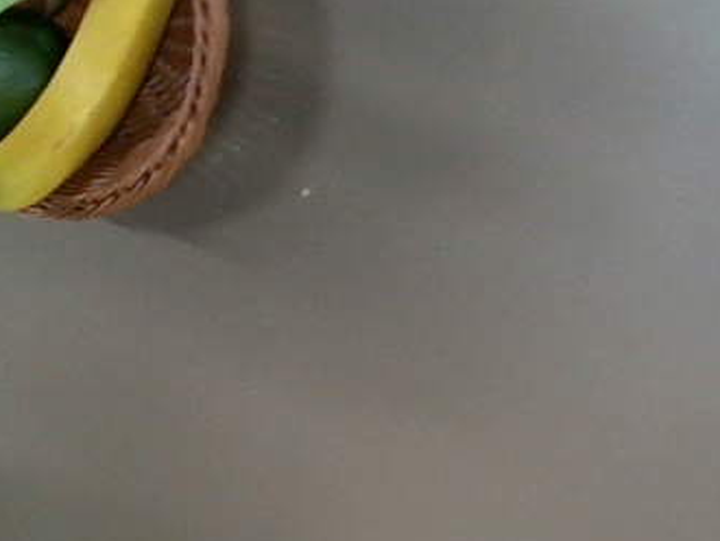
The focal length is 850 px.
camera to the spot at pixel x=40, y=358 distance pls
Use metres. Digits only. 0.653
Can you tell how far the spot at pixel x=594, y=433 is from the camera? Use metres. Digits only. 0.535
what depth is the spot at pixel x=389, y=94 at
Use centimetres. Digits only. 50.5
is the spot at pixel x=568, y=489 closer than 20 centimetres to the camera No
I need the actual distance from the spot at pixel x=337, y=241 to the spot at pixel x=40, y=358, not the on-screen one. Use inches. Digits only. 10.2
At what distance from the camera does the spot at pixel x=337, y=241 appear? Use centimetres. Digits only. 54.7
